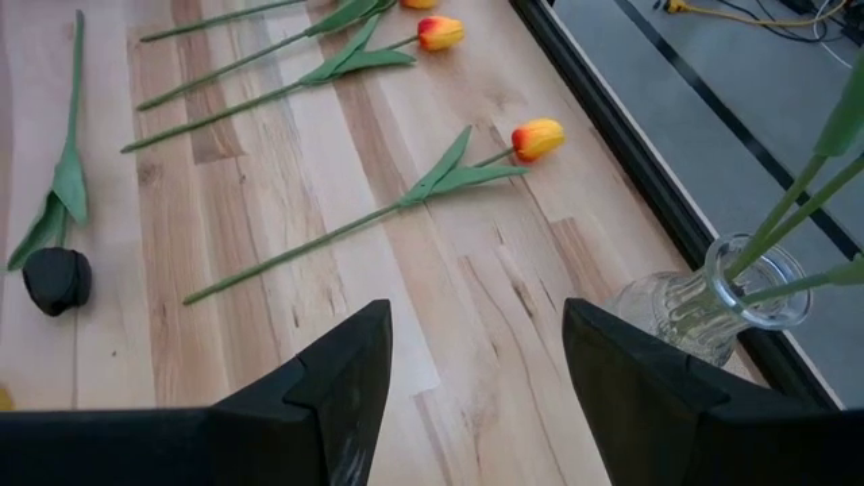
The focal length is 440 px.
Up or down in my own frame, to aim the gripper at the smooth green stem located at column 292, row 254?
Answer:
down
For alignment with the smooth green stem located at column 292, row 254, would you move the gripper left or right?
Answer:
left
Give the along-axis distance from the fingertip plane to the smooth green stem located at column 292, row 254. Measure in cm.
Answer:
approx. 20.9 centimetres
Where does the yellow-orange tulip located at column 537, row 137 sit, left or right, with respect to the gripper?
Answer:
right
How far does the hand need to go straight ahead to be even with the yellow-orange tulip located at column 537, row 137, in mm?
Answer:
approx. 285 millimetres
